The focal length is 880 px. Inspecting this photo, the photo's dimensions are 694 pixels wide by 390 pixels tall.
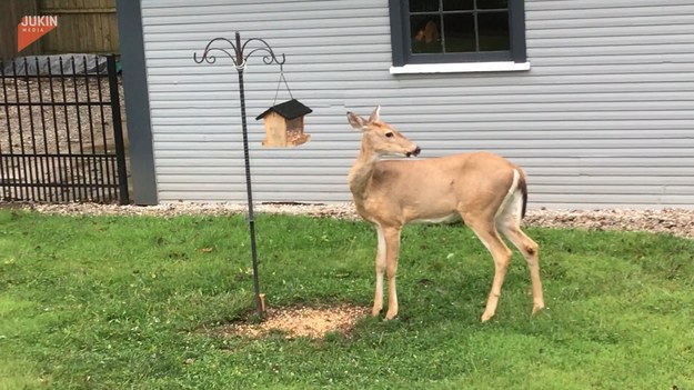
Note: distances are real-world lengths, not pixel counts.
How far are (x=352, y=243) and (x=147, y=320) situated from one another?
87.4 inches

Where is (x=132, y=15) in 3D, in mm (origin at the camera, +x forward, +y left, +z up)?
(9352, 2280, 1914)

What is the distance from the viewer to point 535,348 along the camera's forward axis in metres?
5.05

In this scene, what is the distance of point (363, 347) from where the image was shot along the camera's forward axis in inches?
208

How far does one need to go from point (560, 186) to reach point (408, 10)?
90.1 inches

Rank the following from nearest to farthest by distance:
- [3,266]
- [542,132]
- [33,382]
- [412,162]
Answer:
[33,382] < [412,162] < [3,266] < [542,132]

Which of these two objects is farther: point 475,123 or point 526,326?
point 475,123

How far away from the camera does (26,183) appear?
9938mm

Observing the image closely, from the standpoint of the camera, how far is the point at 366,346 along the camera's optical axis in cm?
530

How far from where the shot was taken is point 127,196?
9.73 metres

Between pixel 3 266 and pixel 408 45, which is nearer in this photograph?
pixel 3 266

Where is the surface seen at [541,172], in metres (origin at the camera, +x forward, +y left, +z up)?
(8.64, -1.91, 0.22)

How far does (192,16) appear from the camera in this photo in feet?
30.3

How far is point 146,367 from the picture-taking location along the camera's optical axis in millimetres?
5074

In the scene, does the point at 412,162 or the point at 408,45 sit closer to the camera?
the point at 412,162

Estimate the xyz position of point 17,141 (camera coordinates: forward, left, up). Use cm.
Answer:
(1302, 489, 79)

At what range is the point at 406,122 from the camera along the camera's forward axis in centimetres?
890

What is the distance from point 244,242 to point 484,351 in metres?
3.19

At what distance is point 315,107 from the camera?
29.7 feet

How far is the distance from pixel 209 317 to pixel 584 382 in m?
2.53

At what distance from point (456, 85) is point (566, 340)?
4035mm

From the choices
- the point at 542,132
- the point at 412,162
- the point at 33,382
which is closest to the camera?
the point at 33,382

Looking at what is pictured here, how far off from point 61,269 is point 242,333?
7.26 feet
